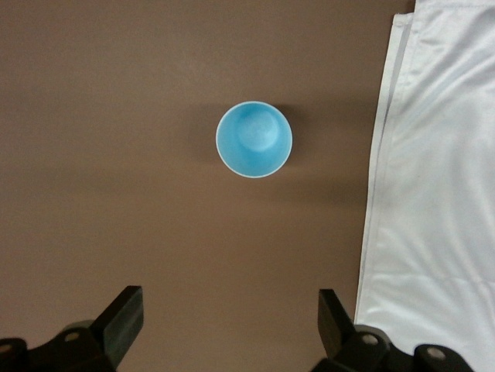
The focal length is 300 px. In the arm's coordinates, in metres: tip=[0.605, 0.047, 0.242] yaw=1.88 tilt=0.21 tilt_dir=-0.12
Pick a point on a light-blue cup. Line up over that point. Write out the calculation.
Light-blue cup: at (253, 131)
Where the gripper would land: (258, 184)
Gap right in the picture ~ -0.006 m
Gap up in the picture ~ 0.071 m
Picture right, in the arm's axes = (cos(yaw), sin(yaw)) = (cos(1.88), sin(1.88)) = (-0.304, 0.953)
Picture up, in the arm's axes = (-sin(yaw), cos(yaw)) = (-0.953, -0.304)
Move = gap right * picture right + gap up * picture up = -0.006 * (-0.304, 0.953) + 0.071 * (-0.953, -0.304) = (-0.066, -0.027) m
Target = tip + move = (0.605, 0.047) + (-0.066, -0.027) = (0.539, 0.020) m
Length of the move = sqrt((-0.066)**2 + (-0.027)**2) = 0.071 m
Already lined up (within 0.02 m)? 0.071 >= 0.02, so no
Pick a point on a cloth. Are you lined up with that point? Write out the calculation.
Cloth: at (427, 291)
Where the gripper would land: (258, 184)
Gap right in the picture ~ 0.241 m
Gap up in the picture ~ -0.157 m
Picture right, in the arm's axes = (cos(yaw), sin(yaw)) = (cos(1.88), sin(1.88)) = (-0.304, 0.953)
Picture up, in the arm's axes = (-sin(yaw), cos(yaw)) = (-0.953, -0.304)
Move = gap right * picture right + gap up * picture up = 0.241 * (-0.304, 0.953) + (-0.157) * (-0.953, -0.304) = (0.076, 0.277) m
Target = tip + move = (0.605, 0.047) + (0.076, 0.277) = (0.681, 0.324) m
Length of the move = sqrt(0.076**2 + 0.277**2) = 0.287 m
Lined up (within 0.02 m)? 0.287 >= 0.02, so no
